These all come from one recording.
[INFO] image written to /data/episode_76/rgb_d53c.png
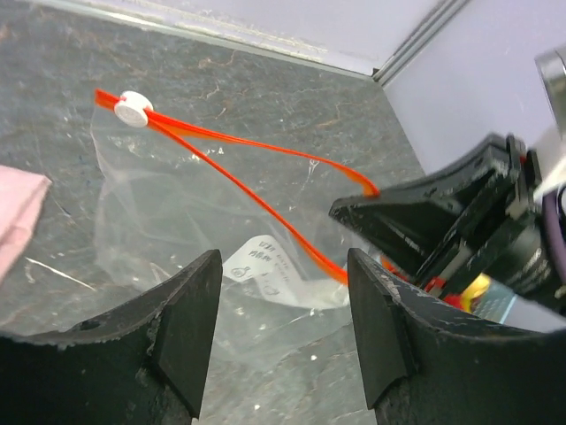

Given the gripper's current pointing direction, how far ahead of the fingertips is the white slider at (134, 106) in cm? around 6.4 cm
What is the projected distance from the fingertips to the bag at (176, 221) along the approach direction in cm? around 18.8 cm
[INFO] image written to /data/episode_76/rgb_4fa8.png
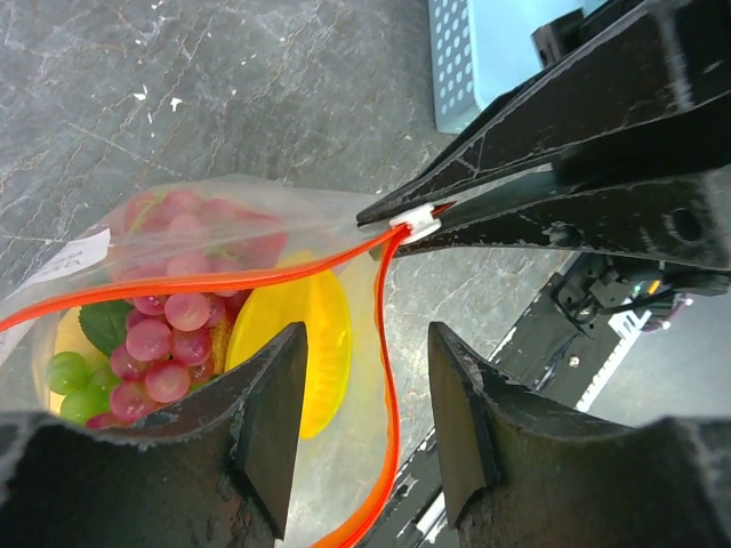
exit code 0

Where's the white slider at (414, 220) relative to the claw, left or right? right
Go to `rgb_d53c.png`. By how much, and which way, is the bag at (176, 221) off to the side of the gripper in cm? left: 13.7 cm
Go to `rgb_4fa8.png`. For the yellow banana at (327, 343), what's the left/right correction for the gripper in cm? left: 2.0 cm
